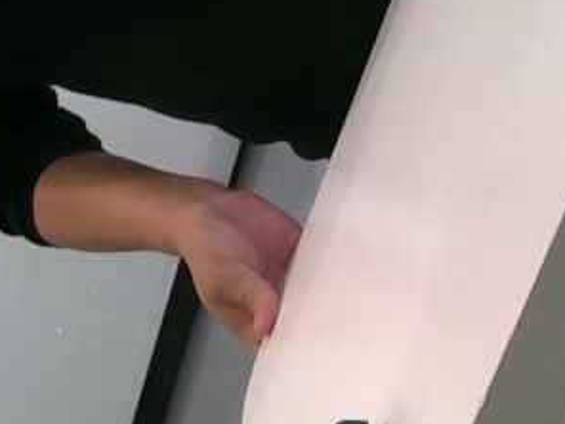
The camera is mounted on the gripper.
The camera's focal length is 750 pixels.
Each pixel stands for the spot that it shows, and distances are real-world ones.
A straight line from pixel 123,302 to pixel 296,75 would be 2.7 feet long.
A straight line from pixel 226,142 to pixel 140,121 would be 0.5 feet long.
A straight line from pixel 123,388 to pixel 21,140 would be 2.7 feet long.
